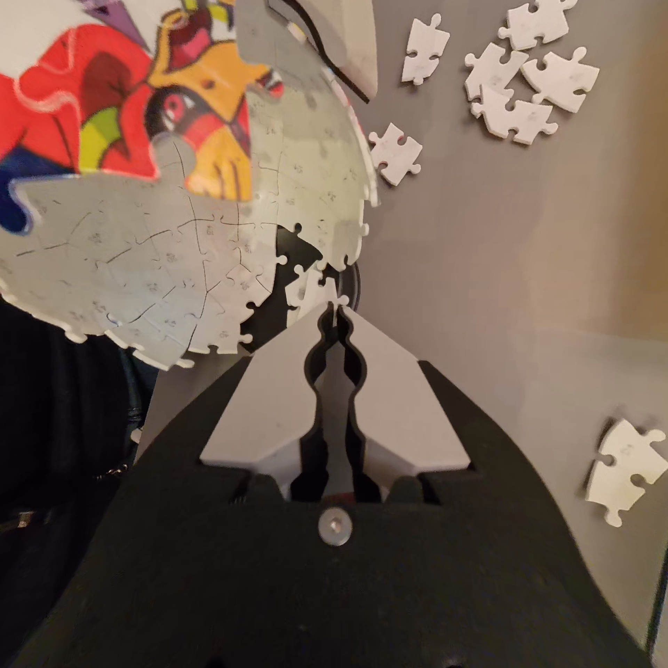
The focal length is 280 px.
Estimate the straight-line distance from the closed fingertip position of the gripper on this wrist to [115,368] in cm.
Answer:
19.4

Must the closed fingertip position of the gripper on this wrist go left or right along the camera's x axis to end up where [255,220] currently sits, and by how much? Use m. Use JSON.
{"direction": "left", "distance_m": 0.045}

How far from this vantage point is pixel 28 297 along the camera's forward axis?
0.09m

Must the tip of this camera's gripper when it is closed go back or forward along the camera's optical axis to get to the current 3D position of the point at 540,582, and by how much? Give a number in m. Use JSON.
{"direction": "back", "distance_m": 0.109}

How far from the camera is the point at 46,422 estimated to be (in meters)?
0.18

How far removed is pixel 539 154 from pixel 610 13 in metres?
0.09

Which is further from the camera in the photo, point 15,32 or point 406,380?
point 406,380

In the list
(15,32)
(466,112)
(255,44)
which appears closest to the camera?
(15,32)

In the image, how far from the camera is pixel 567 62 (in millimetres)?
150

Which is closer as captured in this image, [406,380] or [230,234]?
[406,380]

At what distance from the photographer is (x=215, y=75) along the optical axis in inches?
1.70

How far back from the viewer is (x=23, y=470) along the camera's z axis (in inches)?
6.38

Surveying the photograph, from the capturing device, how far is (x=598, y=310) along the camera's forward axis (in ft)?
0.45

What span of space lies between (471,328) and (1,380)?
10.38 inches

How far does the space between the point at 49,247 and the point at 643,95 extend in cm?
27.6

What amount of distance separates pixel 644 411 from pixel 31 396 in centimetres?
33.0

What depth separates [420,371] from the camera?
0.09 m

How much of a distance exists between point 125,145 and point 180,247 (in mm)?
121

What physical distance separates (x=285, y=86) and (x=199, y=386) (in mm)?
164

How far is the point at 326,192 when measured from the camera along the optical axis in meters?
0.13

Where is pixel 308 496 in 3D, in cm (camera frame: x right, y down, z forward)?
(-1.5, 9.3, 16.0)

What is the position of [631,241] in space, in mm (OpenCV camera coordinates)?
(146, -45, 138)

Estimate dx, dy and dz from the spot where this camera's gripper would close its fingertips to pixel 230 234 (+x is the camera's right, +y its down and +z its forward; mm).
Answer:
(-60, -42, 7)

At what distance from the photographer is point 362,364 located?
9.3 centimetres

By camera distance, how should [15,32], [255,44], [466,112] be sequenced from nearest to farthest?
[15,32] → [255,44] → [466,112]

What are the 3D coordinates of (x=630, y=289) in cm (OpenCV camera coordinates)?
(14.3, -2.1, 13.5)
